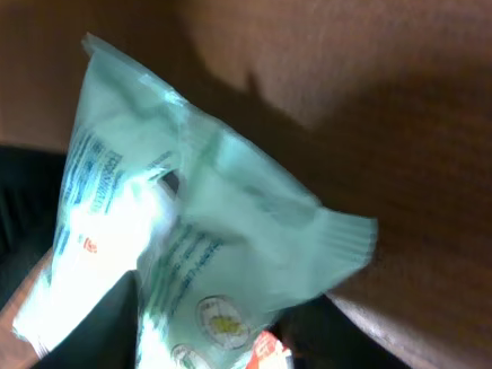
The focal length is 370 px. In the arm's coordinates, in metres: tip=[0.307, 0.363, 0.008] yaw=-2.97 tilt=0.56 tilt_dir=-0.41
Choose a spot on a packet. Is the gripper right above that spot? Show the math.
Packet: pixel (184, 209)
Spot straight below the gripper: (201, 298)
Offset right in the picture: about -0.003 m
Offset up in the picture: about 0.025 m
Picture right, in the arm's axes = (cos(yaw), sin(yaw)) = (cos(-2.97), sin(-2.97)) = (-0.985, -0.171)
Picture up, in the arm's axes = (-sin(yaw), cos(yaw)) = (0.171, -0.985)
Move = offset right * picture right + offset up * picture up = -0.003 * (-0.985, -0.171) + 0.025 * (0.171, -0.985) = (0.007, -0.024) m
New position = tip + move = (0.307, 0.363) + (0.007, -0.024) = (0.314, 0.339) m
Length of the move = sqrt(0.007^2 + (-0.024)^2) = 0.025 m
Lined up (within 0.02 m)? 0.025 >= 0.02, so no
